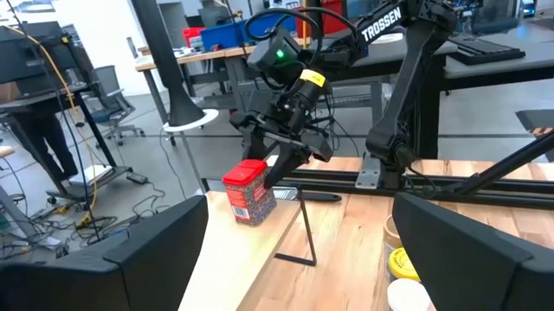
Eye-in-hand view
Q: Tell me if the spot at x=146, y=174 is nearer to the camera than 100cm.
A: no
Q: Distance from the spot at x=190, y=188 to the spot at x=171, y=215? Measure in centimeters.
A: about 254.7cm
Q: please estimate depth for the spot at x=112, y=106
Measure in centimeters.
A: about 363.1cm
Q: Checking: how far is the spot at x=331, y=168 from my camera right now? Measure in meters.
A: about 0.839m
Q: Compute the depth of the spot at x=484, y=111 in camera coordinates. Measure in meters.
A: about 2.760m
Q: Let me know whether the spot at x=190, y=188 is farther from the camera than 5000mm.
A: no
